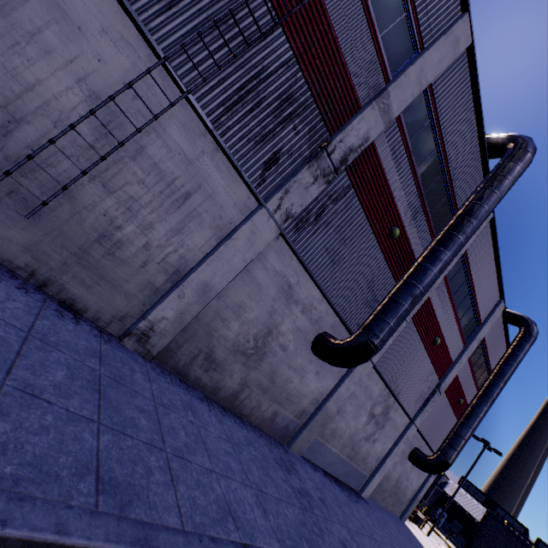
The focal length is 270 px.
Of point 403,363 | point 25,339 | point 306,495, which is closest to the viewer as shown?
point 25,339

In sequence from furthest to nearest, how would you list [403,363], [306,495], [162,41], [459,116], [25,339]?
[403,363] > [459,116] > [306,495] > [162,41] > [25,339]

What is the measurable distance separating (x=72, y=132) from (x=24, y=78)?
94 centimetres

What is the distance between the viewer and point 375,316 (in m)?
9.27

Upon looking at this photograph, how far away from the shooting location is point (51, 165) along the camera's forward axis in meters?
5.15

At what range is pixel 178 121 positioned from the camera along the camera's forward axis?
6.00 metres

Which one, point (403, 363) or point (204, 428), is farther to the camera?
point (403, 363)

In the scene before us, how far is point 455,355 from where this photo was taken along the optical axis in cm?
1698

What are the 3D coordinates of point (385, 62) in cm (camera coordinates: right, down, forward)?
(341, -645, 837)

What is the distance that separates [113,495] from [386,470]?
58.0 feet

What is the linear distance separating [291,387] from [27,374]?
8.21 metres

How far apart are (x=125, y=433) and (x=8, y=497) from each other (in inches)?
72.8

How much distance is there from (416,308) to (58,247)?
13292 millimetres

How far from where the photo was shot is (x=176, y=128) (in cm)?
602

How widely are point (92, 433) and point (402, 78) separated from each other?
11.5 metres

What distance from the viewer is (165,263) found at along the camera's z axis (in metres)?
6.68

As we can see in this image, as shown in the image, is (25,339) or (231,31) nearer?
(25,339)

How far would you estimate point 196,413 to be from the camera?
6.58m

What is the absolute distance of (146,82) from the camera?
18.2 ft

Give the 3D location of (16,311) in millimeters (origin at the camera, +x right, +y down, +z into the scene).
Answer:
(-4083, 591, 4348)

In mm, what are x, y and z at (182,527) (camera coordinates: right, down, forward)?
(-1151, 3203, 3457)

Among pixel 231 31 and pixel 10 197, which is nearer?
pixel 10 197

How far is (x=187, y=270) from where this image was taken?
6988 millimetres
